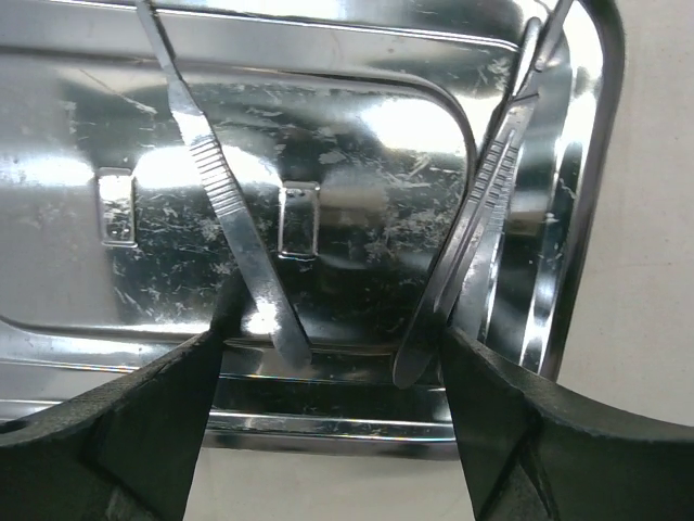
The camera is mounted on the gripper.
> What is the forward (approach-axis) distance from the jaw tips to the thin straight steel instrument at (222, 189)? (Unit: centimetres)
About 2.5 centimeters, forward only.
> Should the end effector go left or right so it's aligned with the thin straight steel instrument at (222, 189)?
Pretty sure it's left.
